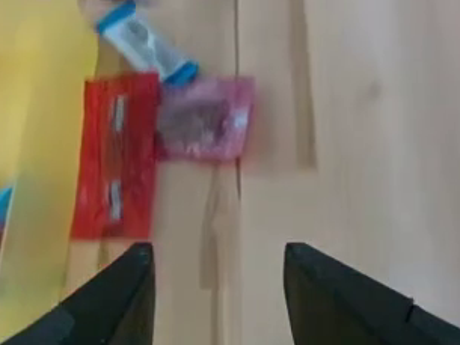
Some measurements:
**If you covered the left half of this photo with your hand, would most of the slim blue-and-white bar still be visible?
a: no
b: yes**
a

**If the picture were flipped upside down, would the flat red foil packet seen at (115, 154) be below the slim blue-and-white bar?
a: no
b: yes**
a

